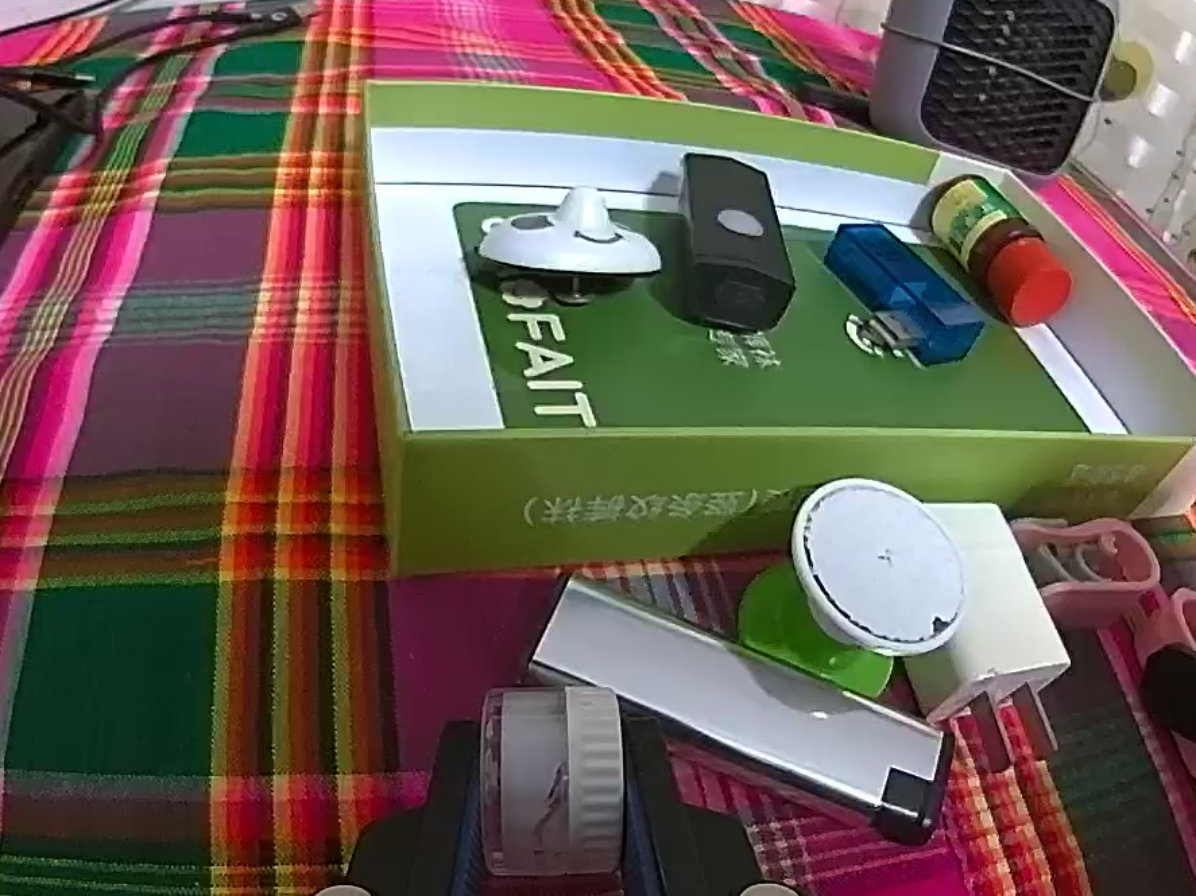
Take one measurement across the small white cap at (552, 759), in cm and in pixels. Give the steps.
Actual size ≈ 2.7 cm
Edges: (551, 878), (553, 686)
Size in the image = √((553 − 551)² + (878 − 686)²) = 192 px
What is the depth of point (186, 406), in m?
0.165
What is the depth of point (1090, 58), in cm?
27.8
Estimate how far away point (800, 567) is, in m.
0.126
